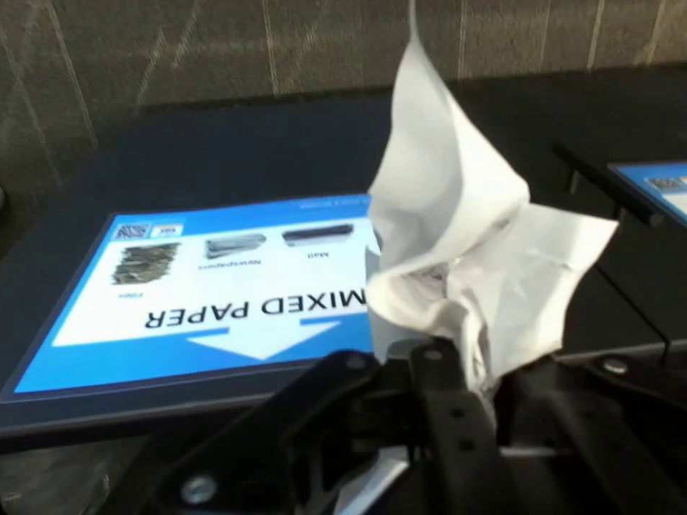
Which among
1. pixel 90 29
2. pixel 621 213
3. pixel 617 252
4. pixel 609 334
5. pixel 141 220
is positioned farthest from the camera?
pixel 90 29

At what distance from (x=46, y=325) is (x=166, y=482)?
0.311 meters

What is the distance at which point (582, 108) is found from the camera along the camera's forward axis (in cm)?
69.7

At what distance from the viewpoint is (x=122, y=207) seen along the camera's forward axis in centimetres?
50.3

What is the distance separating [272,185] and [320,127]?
0.617 ft

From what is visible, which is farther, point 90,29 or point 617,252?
point 90,29

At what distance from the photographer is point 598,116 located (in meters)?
0.662

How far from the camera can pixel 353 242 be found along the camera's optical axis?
41.7 centimetres

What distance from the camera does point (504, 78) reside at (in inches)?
34.57

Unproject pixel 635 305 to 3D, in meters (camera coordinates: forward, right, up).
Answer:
(0.333, 0.188, -0.031)

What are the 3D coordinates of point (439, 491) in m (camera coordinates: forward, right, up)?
(0.077, 0.014, -0.035)

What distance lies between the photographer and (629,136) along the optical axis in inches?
23.36

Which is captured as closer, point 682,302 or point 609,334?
point 609,334

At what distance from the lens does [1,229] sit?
0.948 m

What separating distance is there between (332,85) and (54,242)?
0.553 meters

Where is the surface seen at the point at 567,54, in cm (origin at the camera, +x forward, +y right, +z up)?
(88.5, 38.1, 34.6)

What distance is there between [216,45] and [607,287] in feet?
2.296

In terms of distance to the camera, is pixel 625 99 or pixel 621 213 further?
pixel 625 99

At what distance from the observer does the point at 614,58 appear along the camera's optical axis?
2.938 ft

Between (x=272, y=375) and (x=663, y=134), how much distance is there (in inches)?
21.43

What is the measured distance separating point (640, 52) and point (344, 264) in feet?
2.637

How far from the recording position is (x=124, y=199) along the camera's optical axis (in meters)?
0.520

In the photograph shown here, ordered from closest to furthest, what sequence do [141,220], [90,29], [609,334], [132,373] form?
[609,334] → [132,373] → [141,220] → [90,29]
